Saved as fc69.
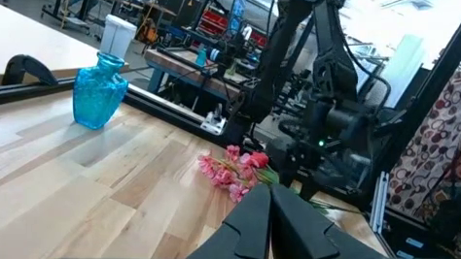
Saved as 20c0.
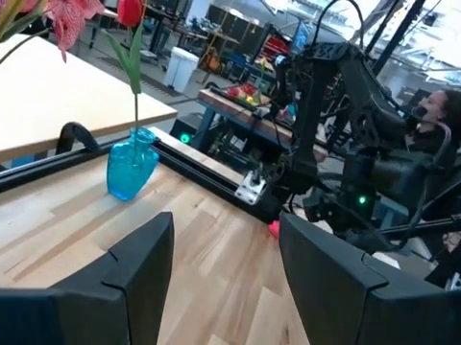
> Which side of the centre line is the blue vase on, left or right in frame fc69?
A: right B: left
B
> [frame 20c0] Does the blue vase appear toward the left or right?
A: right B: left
B
